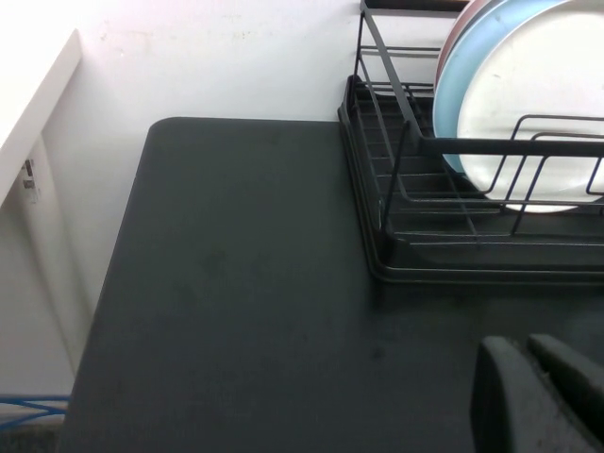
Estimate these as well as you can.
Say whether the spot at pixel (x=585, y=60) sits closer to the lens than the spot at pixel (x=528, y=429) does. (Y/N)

N

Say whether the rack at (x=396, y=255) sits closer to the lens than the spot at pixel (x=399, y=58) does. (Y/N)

Y

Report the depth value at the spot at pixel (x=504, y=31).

47.6 centimetres

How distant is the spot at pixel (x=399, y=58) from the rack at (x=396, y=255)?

30.7 centimetres

